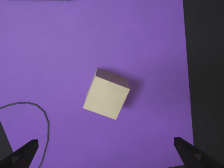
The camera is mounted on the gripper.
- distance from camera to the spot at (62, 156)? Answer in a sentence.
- That's 39 cm.
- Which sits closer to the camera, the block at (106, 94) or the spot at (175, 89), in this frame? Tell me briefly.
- The block at (106, 94), I think.
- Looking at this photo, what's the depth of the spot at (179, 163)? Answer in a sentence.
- Its depth is about 40 cm.
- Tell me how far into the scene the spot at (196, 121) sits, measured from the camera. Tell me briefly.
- About 37 cm.
